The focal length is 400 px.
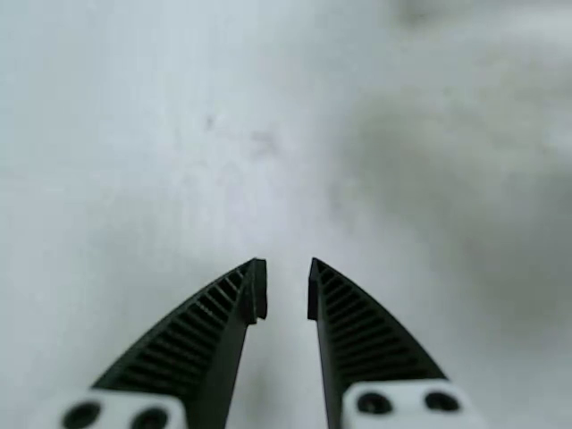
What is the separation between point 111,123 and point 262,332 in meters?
0.148

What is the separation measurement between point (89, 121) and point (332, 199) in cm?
15.2

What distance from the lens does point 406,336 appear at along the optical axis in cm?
9.3

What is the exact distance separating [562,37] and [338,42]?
0.104 metres

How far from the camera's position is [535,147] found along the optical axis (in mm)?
169

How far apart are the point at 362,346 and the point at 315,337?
7.5cm

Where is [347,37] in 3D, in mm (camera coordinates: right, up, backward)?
(32, 92, -212)

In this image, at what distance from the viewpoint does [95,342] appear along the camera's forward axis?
0.185 metres

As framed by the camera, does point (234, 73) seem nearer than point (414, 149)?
No

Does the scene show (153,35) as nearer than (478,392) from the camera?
No

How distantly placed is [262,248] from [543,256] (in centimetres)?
11.2

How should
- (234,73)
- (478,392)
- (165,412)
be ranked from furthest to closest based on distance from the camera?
(234,73), (478,392), (165,412)

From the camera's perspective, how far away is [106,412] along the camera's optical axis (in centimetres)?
6.7

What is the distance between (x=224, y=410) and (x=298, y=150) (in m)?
0.127

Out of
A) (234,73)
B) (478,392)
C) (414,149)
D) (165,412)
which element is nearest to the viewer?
(165,412)

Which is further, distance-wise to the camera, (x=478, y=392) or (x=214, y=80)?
(x=214, y=80)

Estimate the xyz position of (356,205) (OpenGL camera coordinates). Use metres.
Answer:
(0.031, 0.004, -0.178)

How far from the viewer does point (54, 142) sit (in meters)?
0.235

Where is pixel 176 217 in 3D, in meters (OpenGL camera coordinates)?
(-0.054, -0.002, -0.198)

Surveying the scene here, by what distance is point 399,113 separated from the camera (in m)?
0.189

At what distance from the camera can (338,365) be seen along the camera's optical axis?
8.6 centimetres

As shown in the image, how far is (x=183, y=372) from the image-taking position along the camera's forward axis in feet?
0.282

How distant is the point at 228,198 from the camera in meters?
0.195
